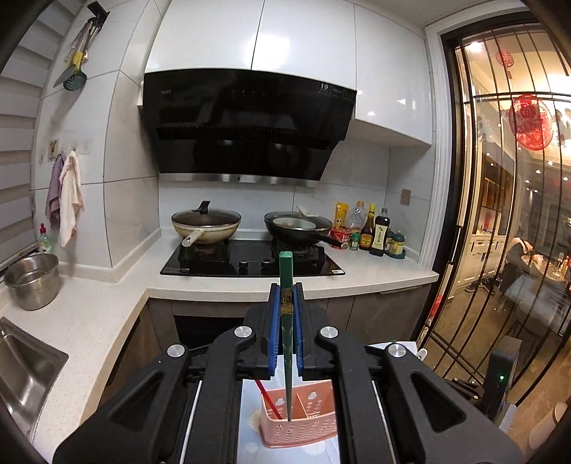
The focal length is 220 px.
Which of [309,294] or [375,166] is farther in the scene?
[375,166]

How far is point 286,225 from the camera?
1004mm

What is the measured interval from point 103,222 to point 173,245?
19.27 inches

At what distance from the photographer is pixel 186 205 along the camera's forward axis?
3.763 feet

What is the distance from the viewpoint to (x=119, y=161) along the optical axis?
1.990ft

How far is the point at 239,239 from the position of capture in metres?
1.222

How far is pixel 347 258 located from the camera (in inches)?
43.21

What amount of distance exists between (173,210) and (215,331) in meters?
0.737

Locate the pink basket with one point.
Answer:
(303, 425)

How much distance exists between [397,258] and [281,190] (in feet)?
2.541

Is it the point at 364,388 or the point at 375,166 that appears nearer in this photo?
the point at 364,388

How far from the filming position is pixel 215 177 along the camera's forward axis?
1094 mm

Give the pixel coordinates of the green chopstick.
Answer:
(287,342)

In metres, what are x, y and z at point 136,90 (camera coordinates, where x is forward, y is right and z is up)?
(0.588, -0.598, 0.564)

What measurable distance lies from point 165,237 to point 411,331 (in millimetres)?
1538

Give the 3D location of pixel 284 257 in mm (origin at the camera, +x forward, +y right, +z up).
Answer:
(116, -1, -14)

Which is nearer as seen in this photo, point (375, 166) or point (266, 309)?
point (266, 309)

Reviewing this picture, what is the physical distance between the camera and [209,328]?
0.739 meters

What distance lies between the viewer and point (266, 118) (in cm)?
79.8
